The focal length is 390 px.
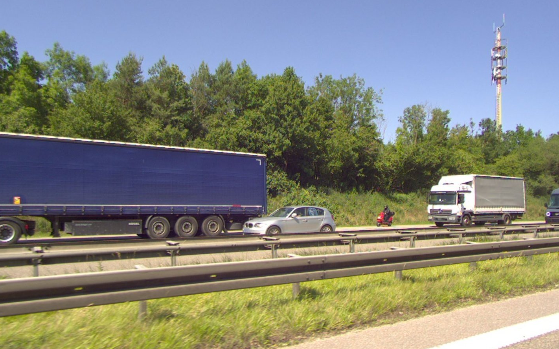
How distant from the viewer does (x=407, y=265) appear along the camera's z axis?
572 cm

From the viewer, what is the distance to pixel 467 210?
29.6m

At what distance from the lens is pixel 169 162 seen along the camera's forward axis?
55.6 feet

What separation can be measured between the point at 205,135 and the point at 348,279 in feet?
104

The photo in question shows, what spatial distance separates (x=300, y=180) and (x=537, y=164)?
43857 millimetres

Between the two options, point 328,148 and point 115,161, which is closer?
point 115,161

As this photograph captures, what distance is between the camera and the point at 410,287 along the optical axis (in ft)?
17.3

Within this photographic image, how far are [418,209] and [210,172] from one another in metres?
30.3

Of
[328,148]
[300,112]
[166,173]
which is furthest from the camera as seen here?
[328,148]

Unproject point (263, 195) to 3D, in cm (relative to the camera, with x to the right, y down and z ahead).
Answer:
(-85, 104, 1958)

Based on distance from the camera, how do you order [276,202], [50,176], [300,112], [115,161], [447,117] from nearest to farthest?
[50,176], [115,161], [276,202], [300,112], [447,117]

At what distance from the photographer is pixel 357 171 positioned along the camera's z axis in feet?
138

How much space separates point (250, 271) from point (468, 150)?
66896 millimetres

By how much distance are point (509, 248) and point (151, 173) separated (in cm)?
1332

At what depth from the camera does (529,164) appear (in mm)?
62658

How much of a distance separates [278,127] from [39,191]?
27038 millimetres

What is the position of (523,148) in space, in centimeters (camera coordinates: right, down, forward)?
(3851, -390, 6489)

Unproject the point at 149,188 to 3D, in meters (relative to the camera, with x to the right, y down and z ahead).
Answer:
(-5.63, 0.58, 16.32)

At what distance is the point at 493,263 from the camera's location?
7.54m

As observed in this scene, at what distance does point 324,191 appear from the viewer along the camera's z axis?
3936 cm

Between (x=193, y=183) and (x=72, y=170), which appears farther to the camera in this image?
(x=193, y=183)

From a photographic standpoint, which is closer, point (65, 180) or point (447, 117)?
point (65, 180)

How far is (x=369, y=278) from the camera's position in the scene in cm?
556
